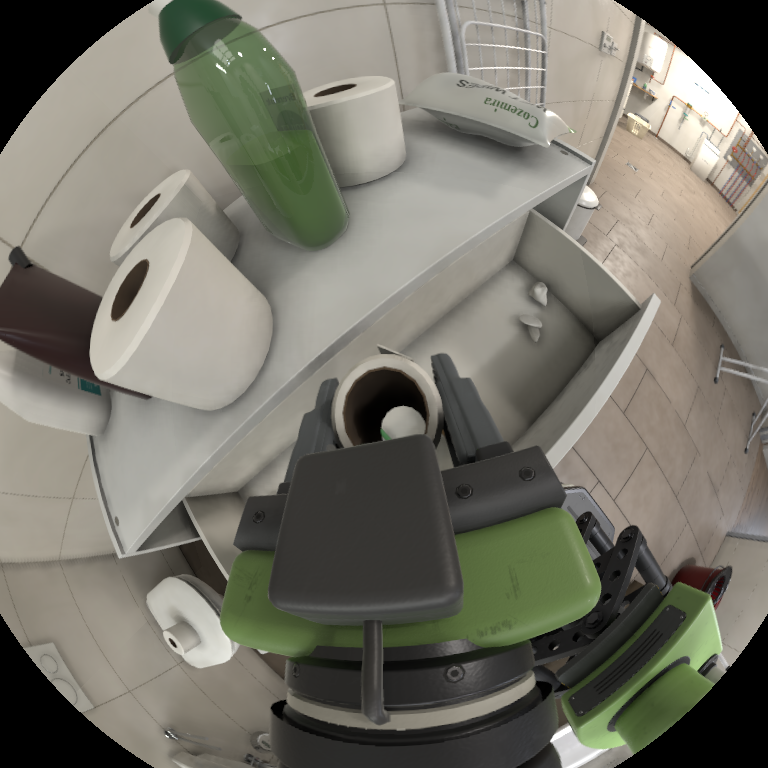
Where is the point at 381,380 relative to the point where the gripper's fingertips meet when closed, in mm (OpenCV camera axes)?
(-4, -3, -24)

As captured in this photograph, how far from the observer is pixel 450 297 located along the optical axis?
1.285 feet

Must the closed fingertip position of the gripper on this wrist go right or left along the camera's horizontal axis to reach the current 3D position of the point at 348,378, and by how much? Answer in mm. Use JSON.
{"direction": "left", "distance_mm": 18}

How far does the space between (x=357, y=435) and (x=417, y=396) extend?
0.037 metres

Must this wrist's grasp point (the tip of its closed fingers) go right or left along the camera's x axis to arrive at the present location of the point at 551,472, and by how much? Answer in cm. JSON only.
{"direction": "right", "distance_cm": 4.2}

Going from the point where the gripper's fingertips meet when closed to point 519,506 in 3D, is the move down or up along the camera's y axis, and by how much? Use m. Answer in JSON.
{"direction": "down", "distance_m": 0.028}

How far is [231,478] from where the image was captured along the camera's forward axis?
1.169ft

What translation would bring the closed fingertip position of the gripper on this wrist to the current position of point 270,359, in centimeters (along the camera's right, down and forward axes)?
(-8.4, -1.9, 2.3)

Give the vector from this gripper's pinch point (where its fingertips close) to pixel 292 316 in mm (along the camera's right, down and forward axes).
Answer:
(-70, -51, 29)

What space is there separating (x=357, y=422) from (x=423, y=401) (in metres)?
0.036

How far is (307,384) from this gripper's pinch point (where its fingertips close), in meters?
0.177

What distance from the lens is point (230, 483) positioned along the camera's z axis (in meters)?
0.367

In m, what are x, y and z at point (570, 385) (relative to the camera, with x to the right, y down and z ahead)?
(0.288, 0.002, 0.348)

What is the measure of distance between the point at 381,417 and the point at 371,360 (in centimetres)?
8.8

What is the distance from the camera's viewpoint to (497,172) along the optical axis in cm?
20.0

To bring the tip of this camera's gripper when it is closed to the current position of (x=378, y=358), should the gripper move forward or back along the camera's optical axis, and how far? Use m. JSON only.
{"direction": "back", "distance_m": 0.039}

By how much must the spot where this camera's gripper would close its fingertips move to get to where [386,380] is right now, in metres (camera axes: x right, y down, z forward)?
(-0.001, -0.003, -0.022)

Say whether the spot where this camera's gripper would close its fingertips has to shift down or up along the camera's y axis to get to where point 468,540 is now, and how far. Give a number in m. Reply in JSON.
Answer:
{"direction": "down", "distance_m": 0.034}

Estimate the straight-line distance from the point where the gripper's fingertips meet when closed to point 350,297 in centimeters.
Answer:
7.2

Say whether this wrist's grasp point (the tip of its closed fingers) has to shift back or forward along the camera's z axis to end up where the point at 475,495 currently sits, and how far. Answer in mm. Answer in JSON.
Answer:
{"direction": "back", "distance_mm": 97}
